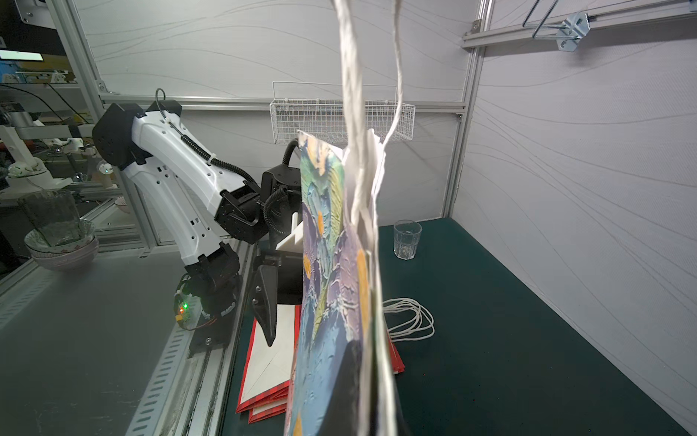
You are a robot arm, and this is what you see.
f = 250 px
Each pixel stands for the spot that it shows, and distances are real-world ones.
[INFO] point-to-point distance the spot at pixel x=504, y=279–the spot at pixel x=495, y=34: 62 cm.
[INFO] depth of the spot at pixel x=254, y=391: 41 cm.
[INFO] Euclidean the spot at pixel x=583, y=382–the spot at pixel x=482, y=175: 56 cm.
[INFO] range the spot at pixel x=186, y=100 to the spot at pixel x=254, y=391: 65 cm.
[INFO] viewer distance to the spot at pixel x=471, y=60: 77 cm.
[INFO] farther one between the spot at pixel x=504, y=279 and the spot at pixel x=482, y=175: The spot at pixel x=482, y=175.
